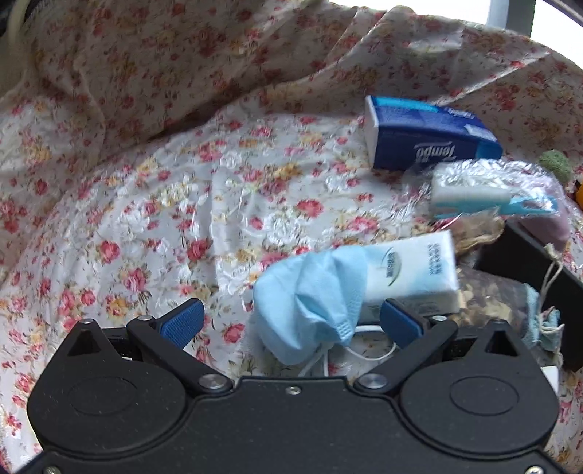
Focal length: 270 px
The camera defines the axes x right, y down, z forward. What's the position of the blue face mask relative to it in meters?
(0.008, 0.032, 0.144)
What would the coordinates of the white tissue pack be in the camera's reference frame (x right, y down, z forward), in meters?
(0.076, 0.021, 0.159)
